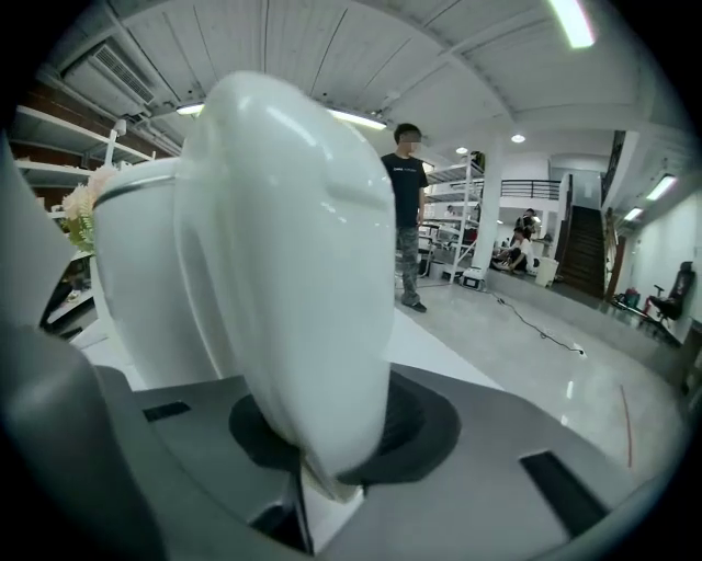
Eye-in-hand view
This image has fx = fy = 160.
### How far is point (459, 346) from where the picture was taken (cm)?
About 100.2 cm.

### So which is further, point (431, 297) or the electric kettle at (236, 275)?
Point (431, 297).

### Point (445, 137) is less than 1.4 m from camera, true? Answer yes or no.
No.

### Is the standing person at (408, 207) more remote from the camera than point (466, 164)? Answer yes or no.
No.

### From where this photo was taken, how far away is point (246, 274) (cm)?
About 9.8 cm.

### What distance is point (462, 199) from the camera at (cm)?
About 246.9 cm.

